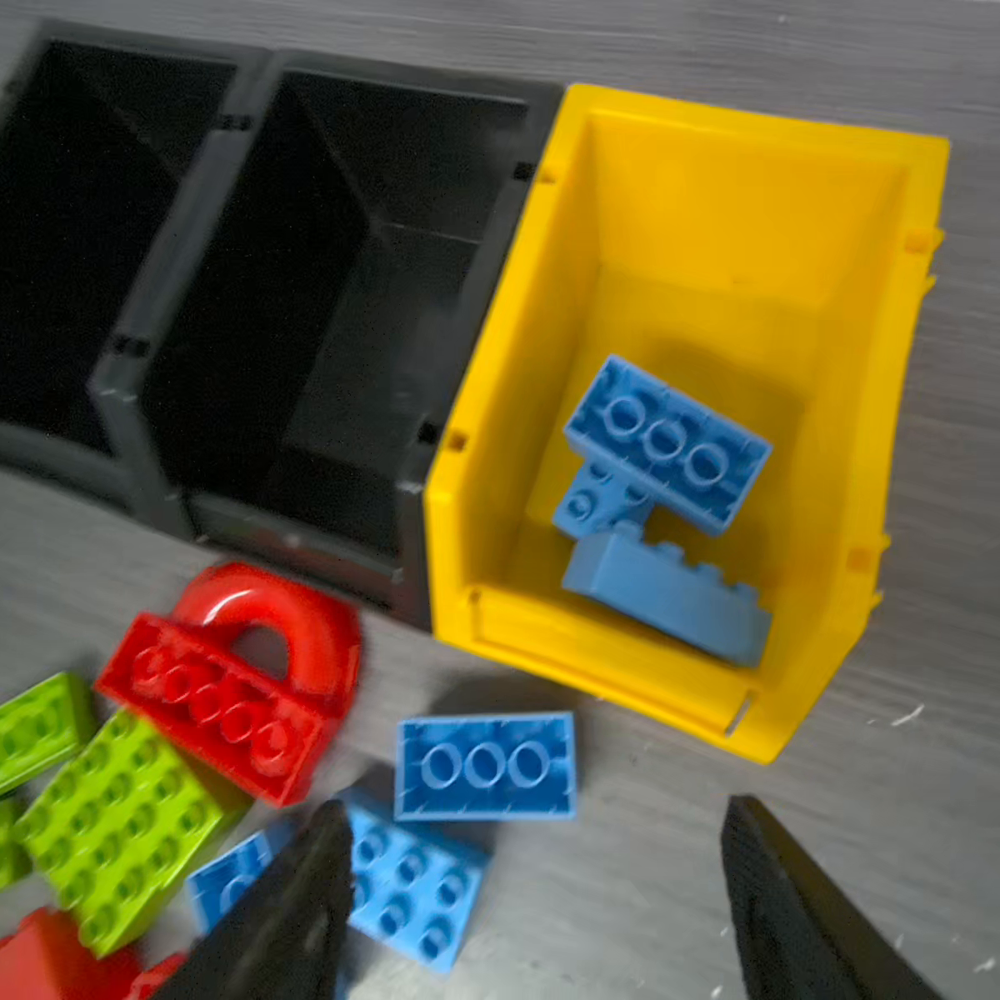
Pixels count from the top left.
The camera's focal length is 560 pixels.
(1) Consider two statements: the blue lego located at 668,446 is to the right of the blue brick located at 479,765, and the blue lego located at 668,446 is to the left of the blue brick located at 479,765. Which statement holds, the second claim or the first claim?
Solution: The first claim.
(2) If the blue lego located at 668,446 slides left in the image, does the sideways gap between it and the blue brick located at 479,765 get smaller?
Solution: Yes.
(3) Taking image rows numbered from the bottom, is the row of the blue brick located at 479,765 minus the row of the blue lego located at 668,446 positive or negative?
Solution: Negative.
